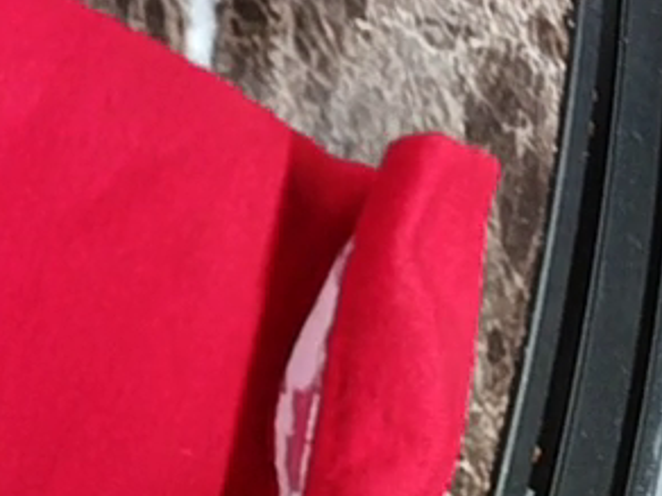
Question: Please report the distance between the lens and the point at (624, 168).
Answer: The point at (624, 168) lies at roughly 168 millimetres from the camera.

Question: The point at (295, 454) to the point at (302, 152), how far?
Answer: The segment joining the point at (295, 454) and the point at (302, 152) has a length of 42 millimetres.

Question: farther from camera: the point at (434, 263) or the point at (595, 84)?
Answer: Comparing how far the point at (434, 263) and the point at (595, 84) are from the camera, the farther is the point at (595, 84).

Question: Find out if the point at (642, 395) is farther than 72 millimetres from the camera
(yes/no)
Answer: yes

